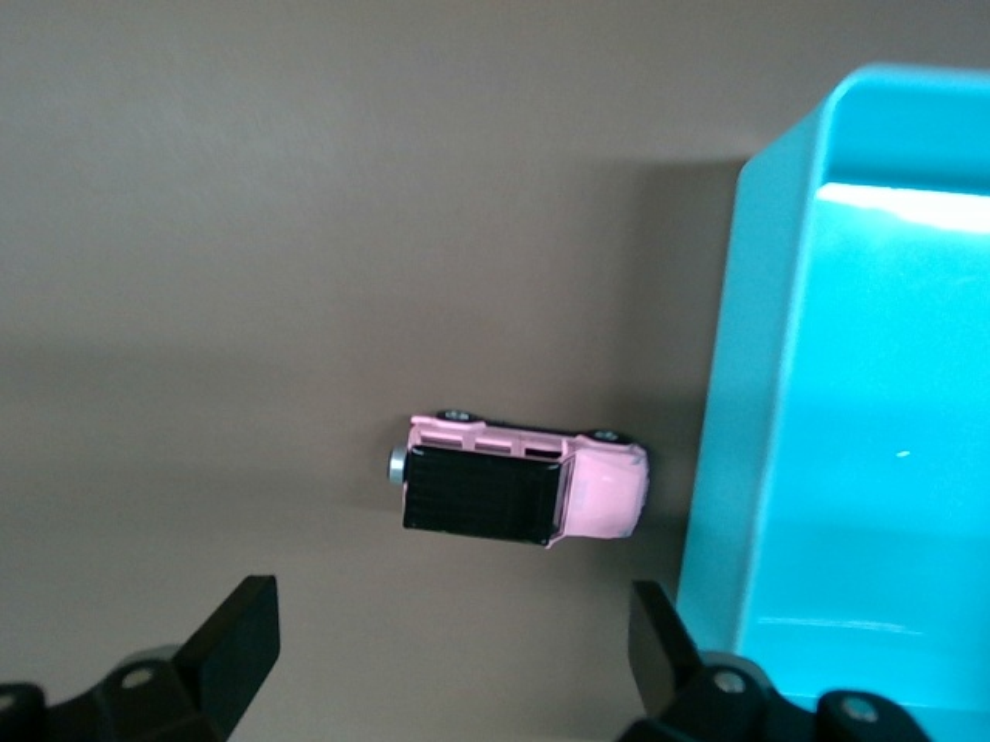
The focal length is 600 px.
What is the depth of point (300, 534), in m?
0.334
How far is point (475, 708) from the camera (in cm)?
35.3
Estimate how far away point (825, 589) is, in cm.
33.3
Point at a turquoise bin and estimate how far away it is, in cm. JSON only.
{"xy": [837, 552], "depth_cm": 32.9}
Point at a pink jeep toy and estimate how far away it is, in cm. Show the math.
Position in the image: (475, 478)
Edges: (389, 463), (644, 497)
Apparent span = √((644 - 389)² + (497 - 463)²) = 257 px
Actual span ≈ 13.0 cm
Depth = focal length × actual span / apparent span = 600 × 13.0 / 257 = 30.4 cm
